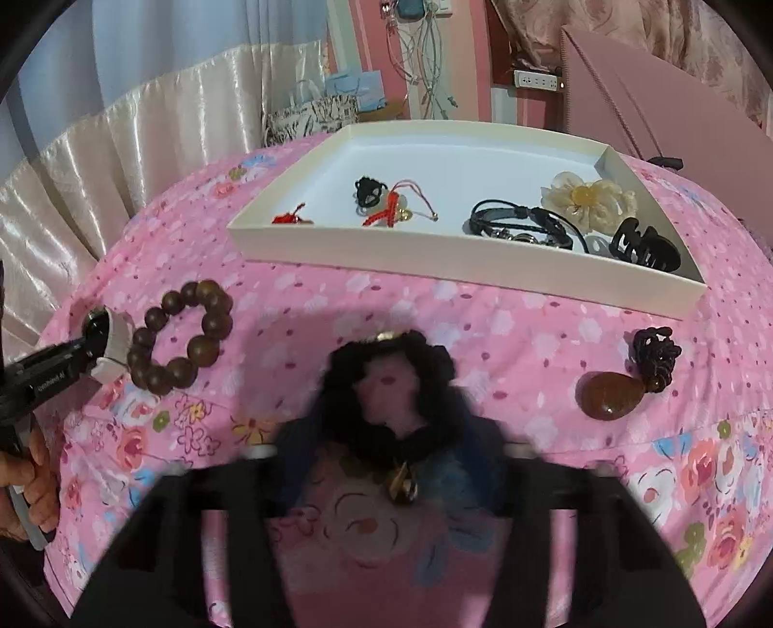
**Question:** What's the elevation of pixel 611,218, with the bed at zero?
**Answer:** 2 cm

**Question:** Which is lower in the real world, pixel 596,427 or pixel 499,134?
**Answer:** pixel 596,427

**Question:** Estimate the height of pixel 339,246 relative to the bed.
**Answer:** 2 cm

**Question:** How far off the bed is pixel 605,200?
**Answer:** 3 cm

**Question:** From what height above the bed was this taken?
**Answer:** 12 cm

